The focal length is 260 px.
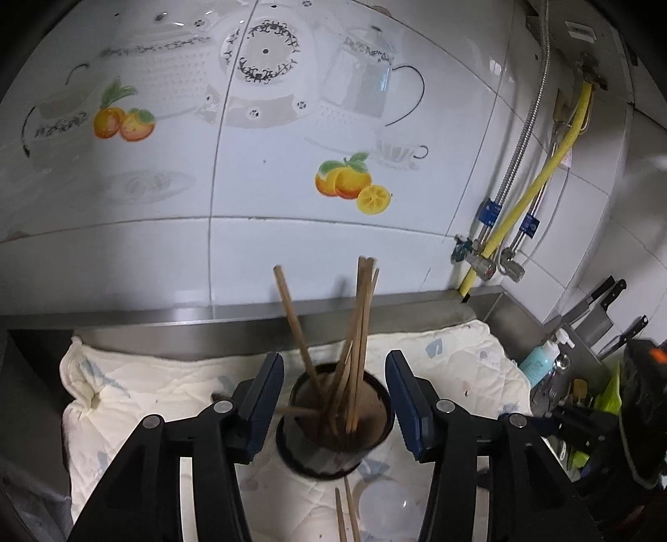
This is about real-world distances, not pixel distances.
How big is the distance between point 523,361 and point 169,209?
2.311 feet

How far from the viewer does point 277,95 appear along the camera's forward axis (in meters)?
0.172

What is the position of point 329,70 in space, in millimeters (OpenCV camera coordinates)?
(-4, -198, 170)

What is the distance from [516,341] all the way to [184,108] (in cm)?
74.6

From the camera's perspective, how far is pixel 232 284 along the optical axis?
0.903 feet

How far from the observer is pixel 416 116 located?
0.230 m

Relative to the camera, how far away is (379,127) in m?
0.226

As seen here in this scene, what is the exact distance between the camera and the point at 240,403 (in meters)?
0.081

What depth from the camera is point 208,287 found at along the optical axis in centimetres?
26.4

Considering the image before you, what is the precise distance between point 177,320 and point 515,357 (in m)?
0.704

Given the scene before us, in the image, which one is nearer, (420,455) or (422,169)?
(420,455)

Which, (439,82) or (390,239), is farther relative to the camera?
(390,239)

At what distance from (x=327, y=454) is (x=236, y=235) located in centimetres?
22.4

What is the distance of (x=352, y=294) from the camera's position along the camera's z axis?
1.200 ft

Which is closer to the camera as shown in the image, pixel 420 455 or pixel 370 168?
pixel 420 455

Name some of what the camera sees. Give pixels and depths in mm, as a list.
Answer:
- black cup (338, 455): 190 mm
- white quilted cloth (138, 388): 244 mm
- tiled wall (292, 209): 251 mm
- blue bottle (542, 359): 411 mm

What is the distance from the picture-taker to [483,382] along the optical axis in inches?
16.75

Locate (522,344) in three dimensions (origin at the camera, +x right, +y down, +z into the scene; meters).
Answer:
(0.467, 0.137, 0.504)
